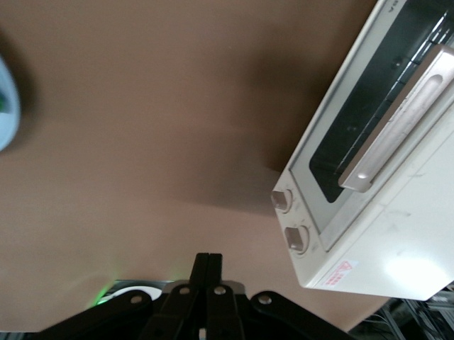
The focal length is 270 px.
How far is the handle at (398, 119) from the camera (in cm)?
22.5
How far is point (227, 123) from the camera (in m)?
0.41
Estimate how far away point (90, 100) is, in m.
0.37
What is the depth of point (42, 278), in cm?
57.5
